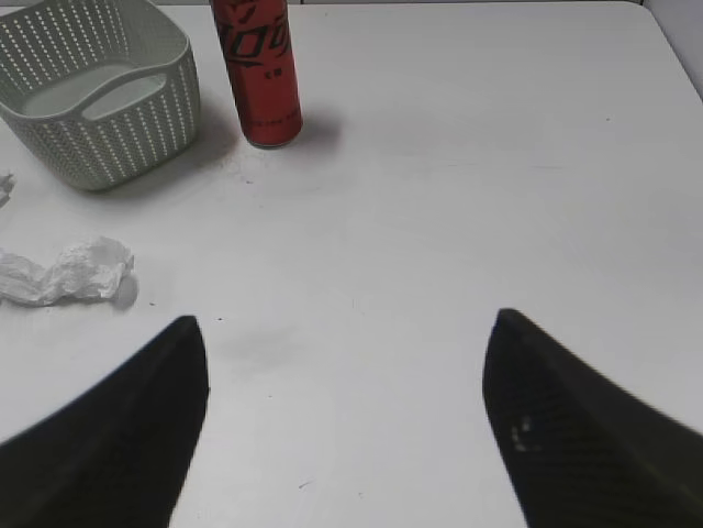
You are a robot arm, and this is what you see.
Given the point at x=634, y=174 and the point at x=49, y=422, return the one closer to the camera.
Answer: The point at x=49, y=422.
Which one is closer to the lens, the point at x=466, y=281 or the point at x=110, y=409, in this image?
Answer: The point at x=110, y=409.
The point at x=30, y=88 closer than the point at x=449, y=270?
Answer: No.
What's the length of the vector from the point at x=466, y=281 to the point at x=49, y=422? No need to be exact.
Answer: 328 millimeters.
Could you estimate how far the point at x=119, y=207 is from the camera? No need to be exact.
Answer: 444 millimeters.
